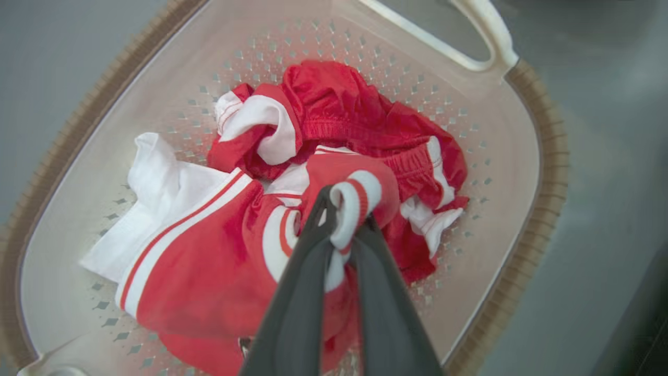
Compute the depth of the clothing at pixel 209,261 in camera coordinates. I need it in millimetres.
135
Say the depth of the basket at pixel 526,156. I need it in millimetres.
152
How far does the spot at 610,219 sit from the basket at pixel 526,156 (millimetres)?
223
